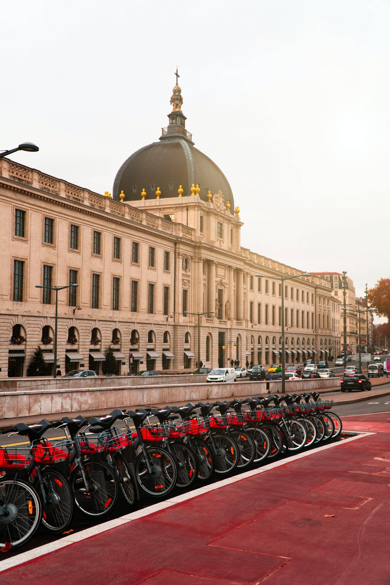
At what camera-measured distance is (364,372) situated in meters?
74.9

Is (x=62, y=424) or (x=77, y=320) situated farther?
(x=77, y=320)

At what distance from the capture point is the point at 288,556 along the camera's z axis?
20.1 ft

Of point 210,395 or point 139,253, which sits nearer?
point 210,395

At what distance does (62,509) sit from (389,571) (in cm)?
371

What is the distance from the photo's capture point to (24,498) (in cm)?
653

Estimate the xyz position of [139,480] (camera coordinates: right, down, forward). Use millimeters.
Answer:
(-810, 2747, 8422)

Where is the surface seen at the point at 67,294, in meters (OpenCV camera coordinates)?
(-11.50, 0.15, 52.00)

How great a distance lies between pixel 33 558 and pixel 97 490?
1.59 metres

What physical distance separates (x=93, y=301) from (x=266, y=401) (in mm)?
45265

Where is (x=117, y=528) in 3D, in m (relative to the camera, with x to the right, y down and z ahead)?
(-0.94, 2.87, 7.04)

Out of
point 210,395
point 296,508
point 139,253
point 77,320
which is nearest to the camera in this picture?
point 296,508

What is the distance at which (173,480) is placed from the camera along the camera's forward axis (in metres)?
8.71

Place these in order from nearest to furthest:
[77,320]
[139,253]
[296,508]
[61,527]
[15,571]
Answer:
[15,571] < [61,527] < [296,508] < [77,320] < [139,253]

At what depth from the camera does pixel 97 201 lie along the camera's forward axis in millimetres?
57188

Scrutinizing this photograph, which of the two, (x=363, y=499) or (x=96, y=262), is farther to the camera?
(x=96, y=262)

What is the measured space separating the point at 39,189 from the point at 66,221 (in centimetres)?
472

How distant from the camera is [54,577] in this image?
5562 mm

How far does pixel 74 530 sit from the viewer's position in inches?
285

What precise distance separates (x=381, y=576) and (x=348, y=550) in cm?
74

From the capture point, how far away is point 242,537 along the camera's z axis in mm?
6762

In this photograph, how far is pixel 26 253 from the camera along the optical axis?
4778cm

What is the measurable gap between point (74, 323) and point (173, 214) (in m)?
31.1
